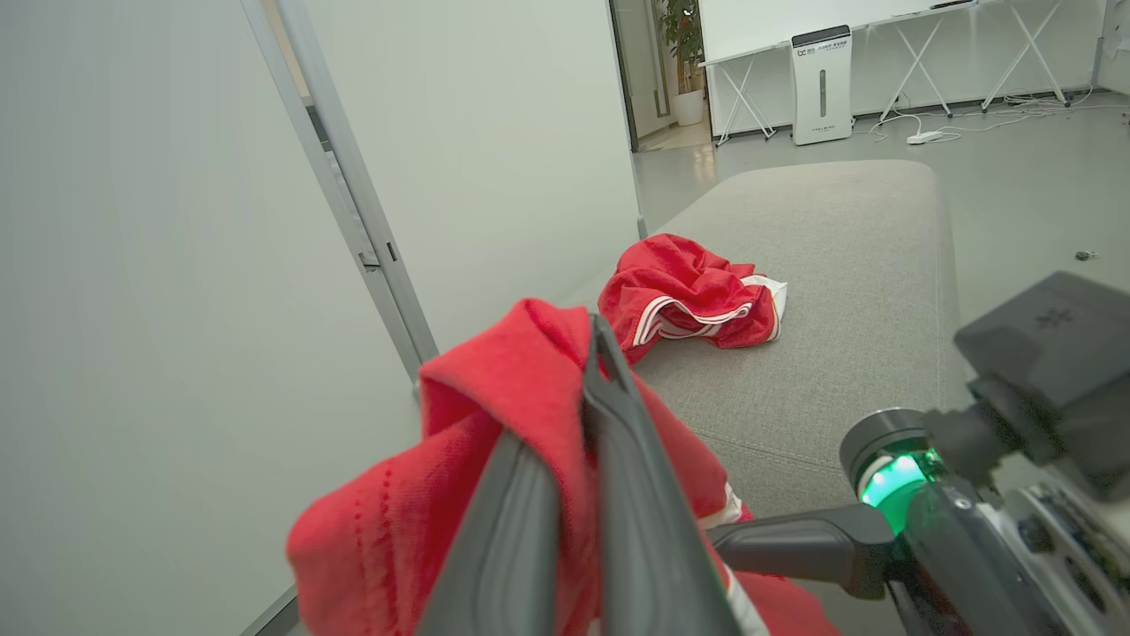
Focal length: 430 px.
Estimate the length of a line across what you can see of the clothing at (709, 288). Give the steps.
Actual size ≈ 21.5 cm
Edge pixels: (599, 306), (771, 279)
Apparent size = √((771 - 599)² + (306 - 279)²) = 174 px
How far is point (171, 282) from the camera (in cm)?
52.9
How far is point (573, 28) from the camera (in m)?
1.156
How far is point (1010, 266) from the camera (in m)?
1.280
